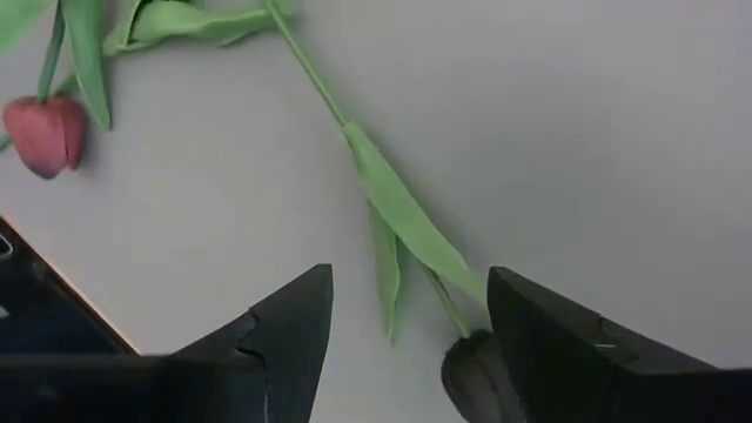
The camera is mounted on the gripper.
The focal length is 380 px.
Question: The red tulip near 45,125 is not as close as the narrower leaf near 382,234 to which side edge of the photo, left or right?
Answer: Right

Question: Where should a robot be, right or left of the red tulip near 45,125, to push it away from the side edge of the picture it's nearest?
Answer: Left

